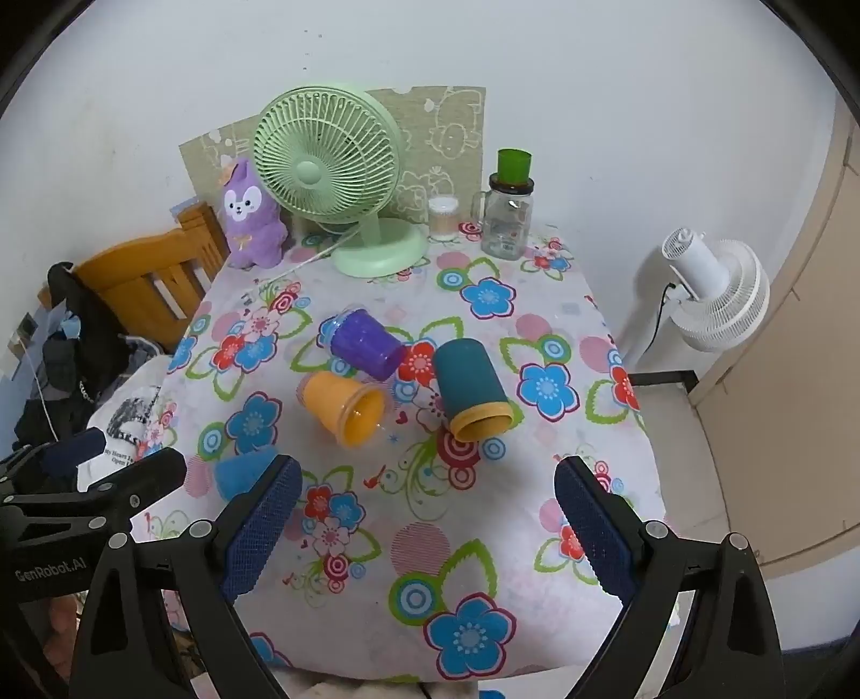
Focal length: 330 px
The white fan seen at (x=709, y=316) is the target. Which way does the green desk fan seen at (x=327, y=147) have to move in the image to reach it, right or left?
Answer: Right.
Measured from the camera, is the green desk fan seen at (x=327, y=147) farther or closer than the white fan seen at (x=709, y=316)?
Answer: Closer.
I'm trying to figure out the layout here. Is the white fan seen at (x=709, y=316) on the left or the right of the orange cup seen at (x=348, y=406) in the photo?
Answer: Right.
